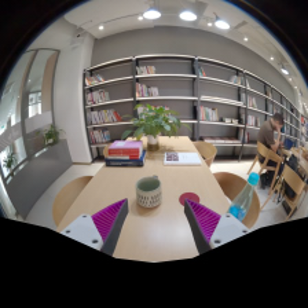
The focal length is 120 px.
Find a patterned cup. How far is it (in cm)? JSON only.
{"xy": [149, 193], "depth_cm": 38.9}
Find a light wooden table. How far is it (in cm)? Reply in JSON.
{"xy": [154, 206], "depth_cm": 43.1}
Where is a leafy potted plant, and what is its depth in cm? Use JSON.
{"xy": [154, 123], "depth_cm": 77.5}
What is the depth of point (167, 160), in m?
0.766
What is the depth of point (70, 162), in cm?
232.6
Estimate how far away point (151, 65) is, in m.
1.850
